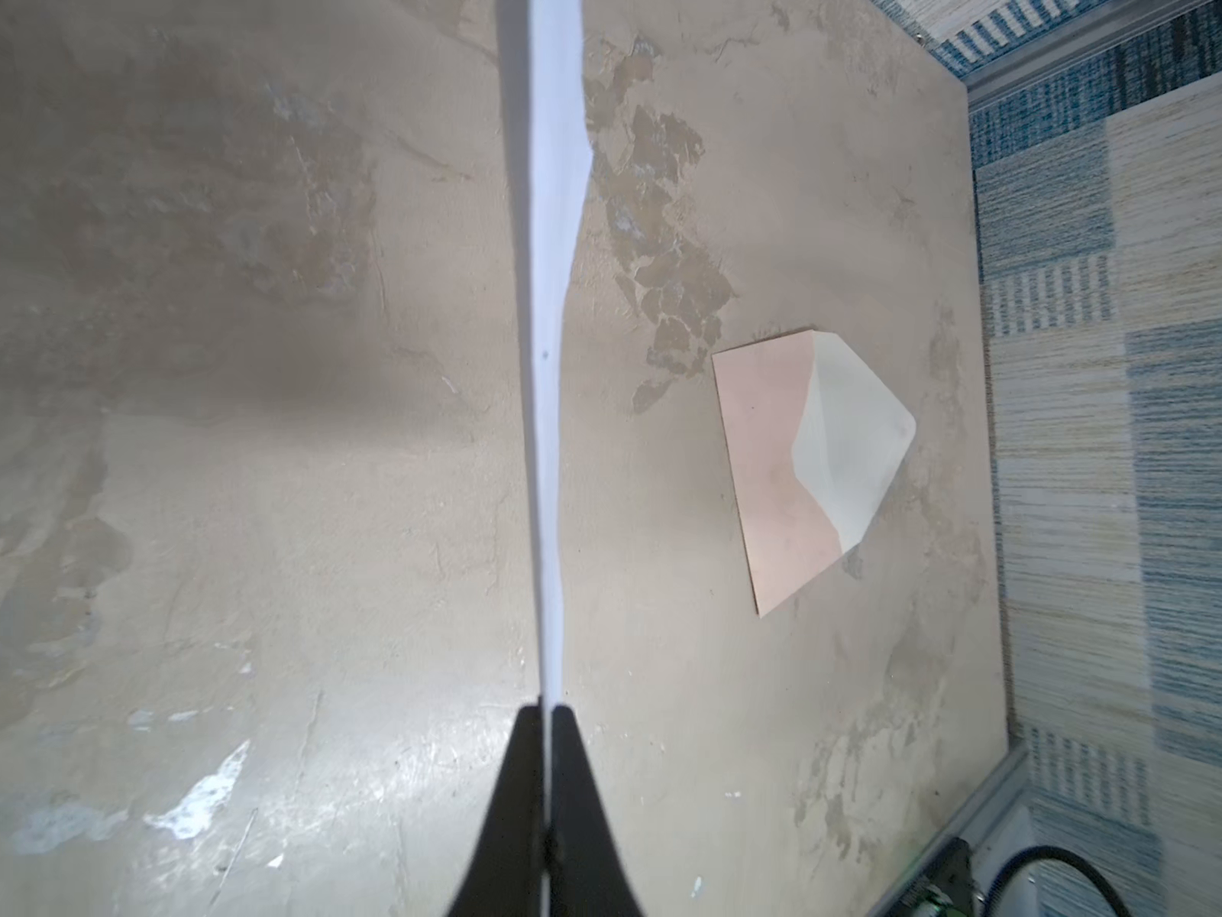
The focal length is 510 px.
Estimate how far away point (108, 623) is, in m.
0.158
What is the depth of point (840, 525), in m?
0.393
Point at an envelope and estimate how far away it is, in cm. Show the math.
Pixel: (779, 475)
Endpoints: (802, 330), (843, 555)
Size in the image = sqrt((843 - 802)**2 + (555 - 330)**2) = 229 px
Real size ~ 16.3 cm
Depth = focal length * real size / size in the image = 510 * 16.3 / 229 = 36.3 cm
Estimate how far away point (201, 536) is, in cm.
17.2
